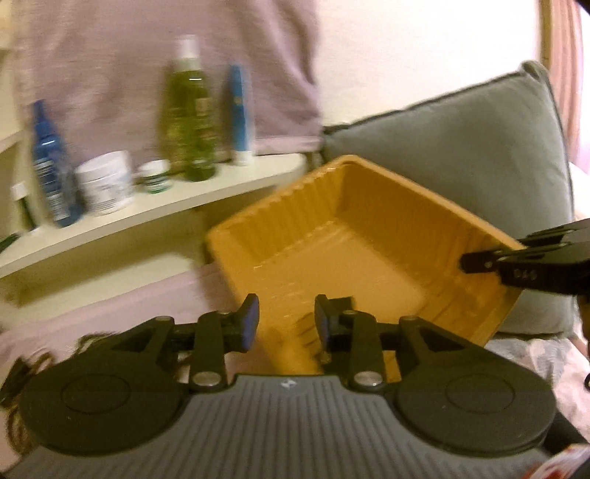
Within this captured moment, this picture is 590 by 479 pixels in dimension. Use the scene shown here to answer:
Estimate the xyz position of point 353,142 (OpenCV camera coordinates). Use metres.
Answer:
(0.094, -0.128, 0.375)

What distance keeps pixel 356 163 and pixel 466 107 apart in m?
0.164

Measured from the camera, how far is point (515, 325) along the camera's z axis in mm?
277

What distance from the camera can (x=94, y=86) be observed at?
0.743 feet

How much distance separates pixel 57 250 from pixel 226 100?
0.907 feet

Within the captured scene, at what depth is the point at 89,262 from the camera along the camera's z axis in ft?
1.086

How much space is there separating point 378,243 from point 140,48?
364mm

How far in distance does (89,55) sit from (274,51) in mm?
242

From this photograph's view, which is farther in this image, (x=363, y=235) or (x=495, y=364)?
(x=363, y=235)

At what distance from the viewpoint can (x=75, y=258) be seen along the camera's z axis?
318 mm

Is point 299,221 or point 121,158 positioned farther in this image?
point 299,221

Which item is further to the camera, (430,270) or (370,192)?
(370,192)

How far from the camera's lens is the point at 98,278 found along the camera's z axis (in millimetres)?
317

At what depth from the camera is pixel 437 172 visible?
0.953ft

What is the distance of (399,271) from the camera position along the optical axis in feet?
0.878

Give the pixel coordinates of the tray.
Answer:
(343,251)

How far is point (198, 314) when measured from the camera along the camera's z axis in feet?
0.873

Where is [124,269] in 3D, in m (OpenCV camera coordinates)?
(-0.227, 0.054, 0.332)
